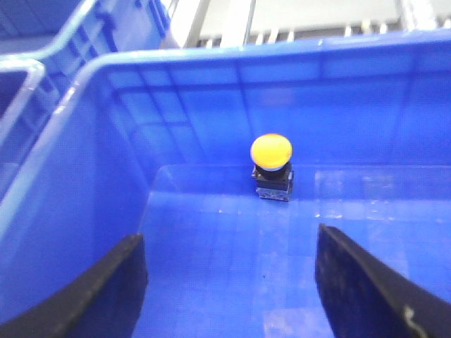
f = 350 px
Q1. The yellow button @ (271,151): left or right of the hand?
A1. The lateral correction needed for the yellow button @ (271,151) is to the right.

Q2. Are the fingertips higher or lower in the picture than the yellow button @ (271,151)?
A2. The fingertips are lower in the picture.

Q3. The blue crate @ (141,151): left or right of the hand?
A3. The lateral correction needed for the blue crate @ (141,151) is to the left.

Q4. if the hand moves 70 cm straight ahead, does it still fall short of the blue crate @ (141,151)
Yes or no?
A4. no

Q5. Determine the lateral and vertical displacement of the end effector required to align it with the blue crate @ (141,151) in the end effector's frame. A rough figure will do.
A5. To line the gripper up with the blue crate @ (141,151) in its own frame, it should move 10 cm left and 6 cm down.

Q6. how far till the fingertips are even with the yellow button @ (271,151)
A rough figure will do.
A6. The approach-axis offset between the TCP and the yellow button @ (271,151) is 21 cm.

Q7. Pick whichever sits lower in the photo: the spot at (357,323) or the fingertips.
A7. The spot at (357,323) is lower in the photo.

